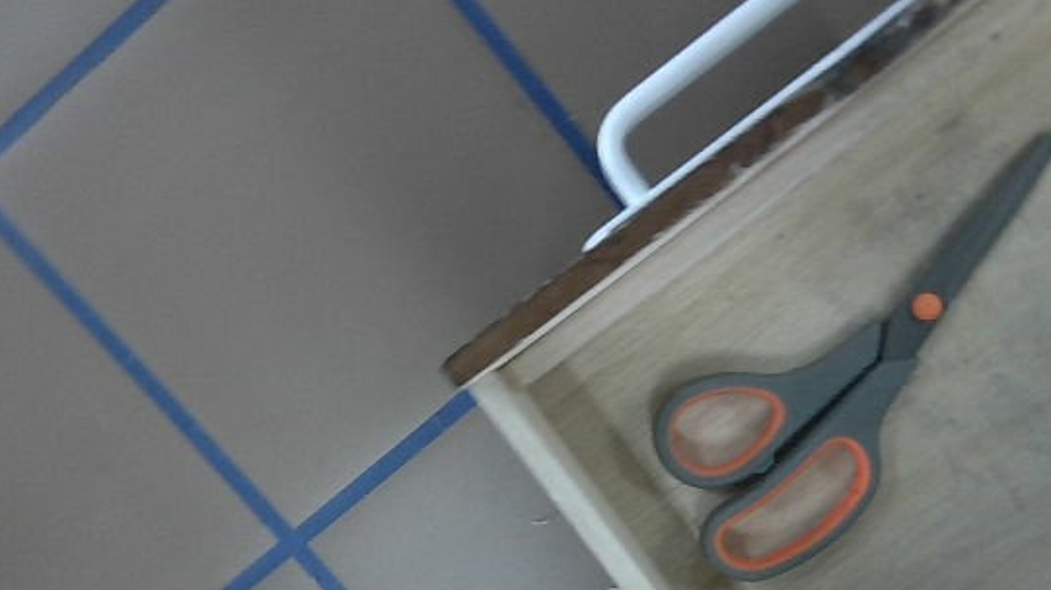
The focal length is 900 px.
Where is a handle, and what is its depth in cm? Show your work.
Pixel: (763, 532)
Endpoints: (800, 448), (860, 515)
Apparent span = sqrt((860 - 800)**2 + (515 - 448)**2) = 90 px
Physical span ~ 3.2 cm
Depth = focal length * physical span / apparent span = 900 * 3.2 / 90 = 32.0 cm
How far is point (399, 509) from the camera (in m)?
0.46
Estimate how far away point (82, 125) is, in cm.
43.8
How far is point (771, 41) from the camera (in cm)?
43.4
